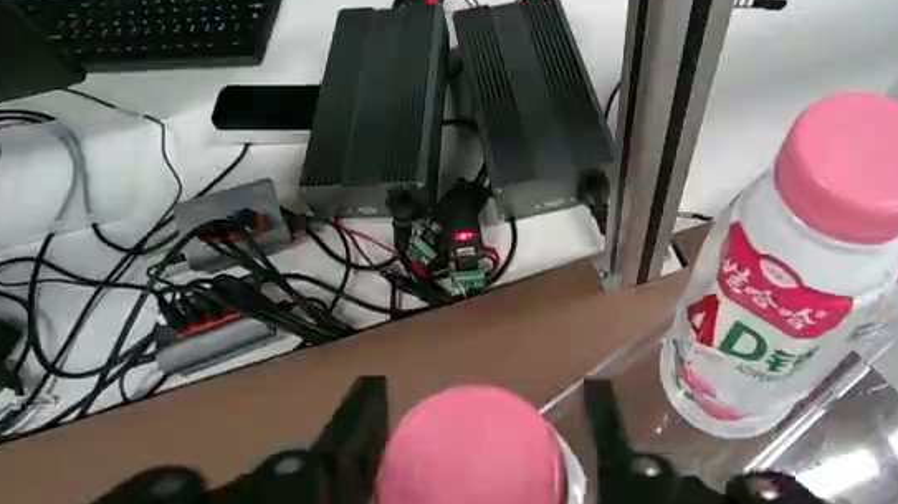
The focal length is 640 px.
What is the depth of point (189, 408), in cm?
53.6
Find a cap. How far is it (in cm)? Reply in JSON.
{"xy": [860, 164], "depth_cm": 16.6}
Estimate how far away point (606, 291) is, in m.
0.565
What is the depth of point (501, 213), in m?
0.615
